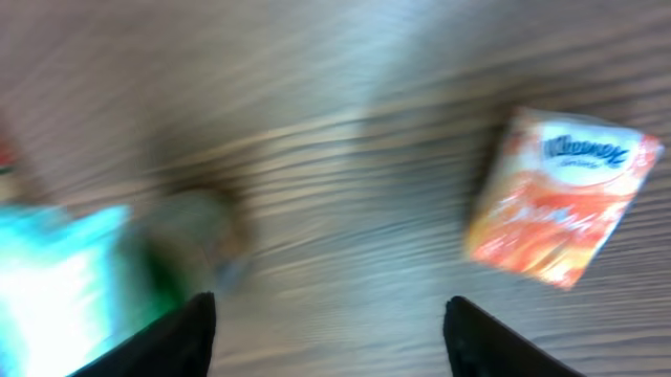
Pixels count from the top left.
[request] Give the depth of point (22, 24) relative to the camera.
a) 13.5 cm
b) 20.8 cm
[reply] b
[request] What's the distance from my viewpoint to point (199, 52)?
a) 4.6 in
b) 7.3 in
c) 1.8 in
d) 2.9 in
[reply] b
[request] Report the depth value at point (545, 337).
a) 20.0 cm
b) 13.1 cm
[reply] a
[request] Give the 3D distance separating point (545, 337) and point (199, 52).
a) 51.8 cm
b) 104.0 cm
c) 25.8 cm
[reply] c
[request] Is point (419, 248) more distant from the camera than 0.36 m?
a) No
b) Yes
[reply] a
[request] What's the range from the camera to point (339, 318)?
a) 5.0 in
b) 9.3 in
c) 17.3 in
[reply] b
